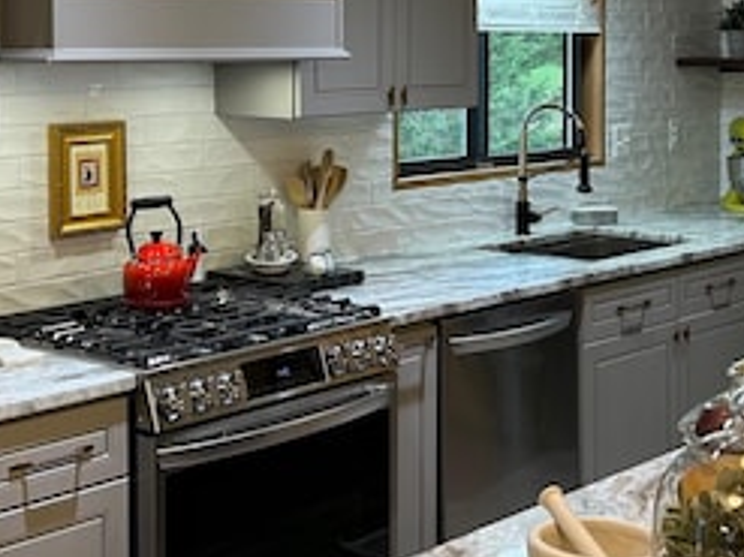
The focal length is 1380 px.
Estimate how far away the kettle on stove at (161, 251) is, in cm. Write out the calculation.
Opposite edges: (162, 194), (162, 308)
Actual size ≈ 28.4 cm
Apparent size = 308 - 194 = 114 px
Distance from the camera = focal length × actual size / apparent size = 1380 × 28.4 / 114 = 343.8 cm
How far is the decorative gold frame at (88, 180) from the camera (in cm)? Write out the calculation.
Opposite edges: (87, 121), (87, 235)
Actual size ≈ 29.5 cm
Apparent size = 235 - 121 = 114 px
Distance from the camera = focal length × actual size / apparent size = 1380 × 29.5 / 114 = 357.1 cm
